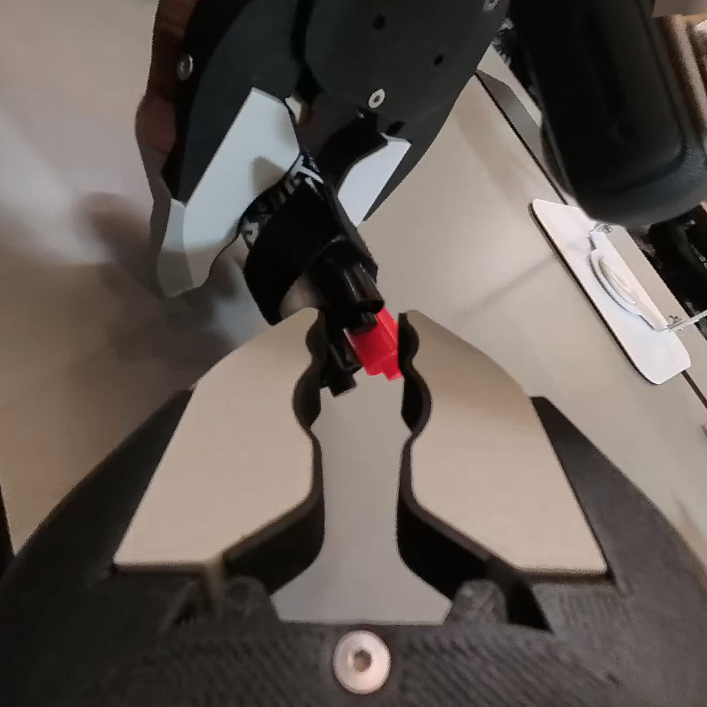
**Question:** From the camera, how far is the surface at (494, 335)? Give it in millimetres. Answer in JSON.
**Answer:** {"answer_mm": 320}

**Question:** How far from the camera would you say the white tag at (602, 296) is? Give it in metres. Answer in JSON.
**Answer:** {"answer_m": 0.466}

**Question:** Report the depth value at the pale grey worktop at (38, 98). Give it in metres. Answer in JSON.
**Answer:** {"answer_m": 0.203}

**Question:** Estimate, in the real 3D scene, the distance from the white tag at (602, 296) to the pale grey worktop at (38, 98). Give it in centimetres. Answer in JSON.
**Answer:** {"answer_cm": 47.5}

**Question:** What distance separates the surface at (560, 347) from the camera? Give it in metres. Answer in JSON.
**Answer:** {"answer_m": 0.366}

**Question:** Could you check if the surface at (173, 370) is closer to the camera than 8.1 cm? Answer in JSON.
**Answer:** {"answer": false}

